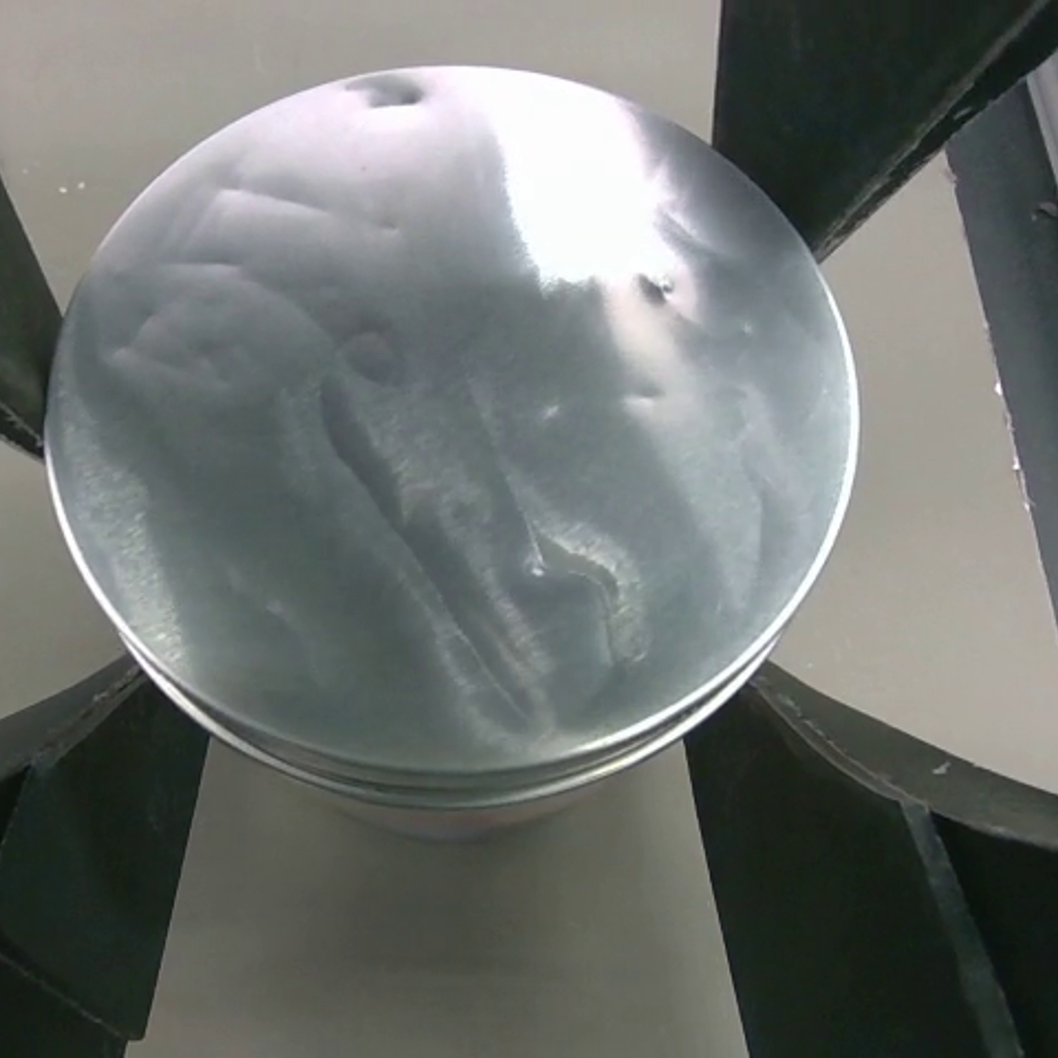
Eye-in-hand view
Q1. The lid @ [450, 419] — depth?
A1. 8.2 centimeters

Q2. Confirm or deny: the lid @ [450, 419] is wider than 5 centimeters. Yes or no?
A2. yes

